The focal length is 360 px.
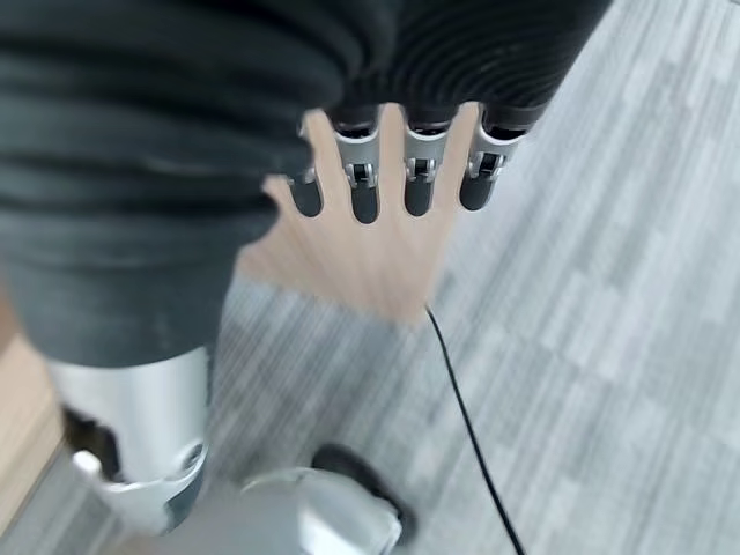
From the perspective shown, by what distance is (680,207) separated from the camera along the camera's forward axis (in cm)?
63.6

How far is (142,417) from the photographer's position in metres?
0.07

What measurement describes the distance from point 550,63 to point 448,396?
545 mm

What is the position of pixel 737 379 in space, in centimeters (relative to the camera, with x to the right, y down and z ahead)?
(60.1, 13.2, 56.3)

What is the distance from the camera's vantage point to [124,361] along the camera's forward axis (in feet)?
0.20

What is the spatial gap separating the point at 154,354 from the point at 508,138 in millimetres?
121

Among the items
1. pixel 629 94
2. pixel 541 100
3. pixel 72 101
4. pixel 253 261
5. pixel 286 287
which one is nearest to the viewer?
pixel 72 101

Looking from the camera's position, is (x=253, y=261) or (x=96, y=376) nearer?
(x=96, y=376)

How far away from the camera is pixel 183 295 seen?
60mm

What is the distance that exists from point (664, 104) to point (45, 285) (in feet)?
3.17

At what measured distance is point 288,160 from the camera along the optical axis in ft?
0.22

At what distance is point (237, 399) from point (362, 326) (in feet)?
0.74

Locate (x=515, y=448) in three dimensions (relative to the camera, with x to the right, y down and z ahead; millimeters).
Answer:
(244, 230, 551)

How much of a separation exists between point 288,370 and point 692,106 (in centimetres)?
89.3

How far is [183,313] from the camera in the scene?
0.06 metres

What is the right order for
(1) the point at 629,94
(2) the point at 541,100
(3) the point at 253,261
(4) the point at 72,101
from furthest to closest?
1. (1) the point at 629,94
2. (3) the point at 253,261
3. (2) the point at 541,100
4. (4) the point at 72,101

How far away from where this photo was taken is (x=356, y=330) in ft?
1.93

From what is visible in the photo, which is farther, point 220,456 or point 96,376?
point 220,456

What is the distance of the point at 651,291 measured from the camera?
1.974ft

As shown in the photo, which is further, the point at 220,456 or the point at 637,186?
the point at 637,186

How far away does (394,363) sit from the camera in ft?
1.89

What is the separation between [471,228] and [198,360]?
2.037 ft

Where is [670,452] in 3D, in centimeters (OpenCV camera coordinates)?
(47.3, 23.5, 54.3)
